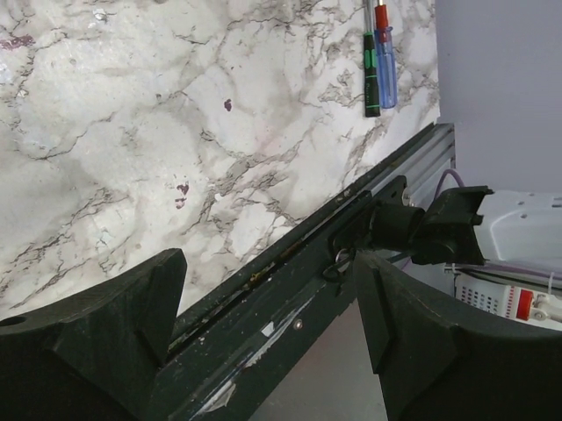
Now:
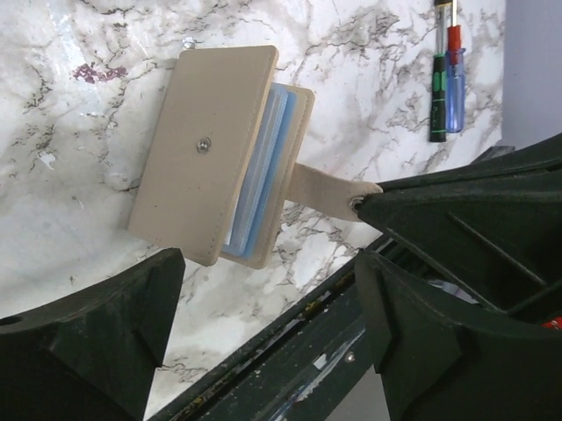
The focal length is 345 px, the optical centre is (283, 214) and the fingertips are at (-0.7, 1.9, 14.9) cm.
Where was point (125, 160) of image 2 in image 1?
[40, 128]
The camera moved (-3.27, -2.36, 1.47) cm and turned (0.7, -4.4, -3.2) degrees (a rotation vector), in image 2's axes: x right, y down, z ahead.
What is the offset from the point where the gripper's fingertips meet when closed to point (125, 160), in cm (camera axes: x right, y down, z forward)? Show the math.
Match in image 1: (40, 128)
Lens distortion: small
Corrected for the turn = (40, 128) rotated by (-0.7, 4.4, 3.2) degrees = (83, 124)
Parallax in x = 83 − 125 = -42 px
Pixels from centre = 83 − 283 = -200 px
Depth = (focal length × move right − pixels from centre × move ahead) ÷ parallax = (345 × (-3.27) − (-200) × 1.47) ÷ (-42) = (-1128.15 − (-294)) ÷ (-42) = -834.15 ÷ (-42) = 19.9 cm
Right of the camera = (x − centre x) × depth ÷ focal length = (125 − 283) × 19.9 ÷ 345 = -9.1 cm
Down from the camera = (y − centre y) × depth ÷ focal length = (160 − 214) × 19.9 ÷ 345 = -3.1 cm
From the fingertips = (right, down, depth) − fingertips = (-9.1, -3.1, 19.9) − (-0.7, 1.9, 14.9) = (-8.4, -5.0, 5.0) cm
Between the fingers? no
